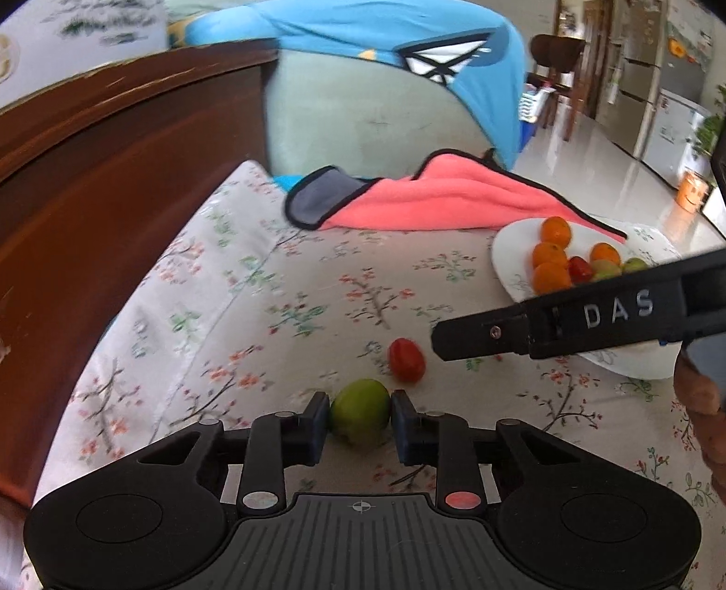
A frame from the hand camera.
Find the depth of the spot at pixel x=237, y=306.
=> About 23.5 centimeters
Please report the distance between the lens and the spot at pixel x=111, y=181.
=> About 16.7 centimeters
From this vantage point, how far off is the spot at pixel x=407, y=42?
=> About 31.1 centimeters
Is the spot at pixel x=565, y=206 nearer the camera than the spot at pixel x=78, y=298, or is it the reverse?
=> The spot at pixel x=78, y=298
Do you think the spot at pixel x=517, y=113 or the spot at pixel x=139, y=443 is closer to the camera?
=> The spot at pixel x=139, y=443
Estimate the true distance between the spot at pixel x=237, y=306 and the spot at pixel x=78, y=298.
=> About 11.4 centimeters
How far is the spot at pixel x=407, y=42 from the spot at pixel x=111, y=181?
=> About 32.7 centimeters
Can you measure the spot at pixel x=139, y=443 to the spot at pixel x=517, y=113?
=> About 47.9 centimeters
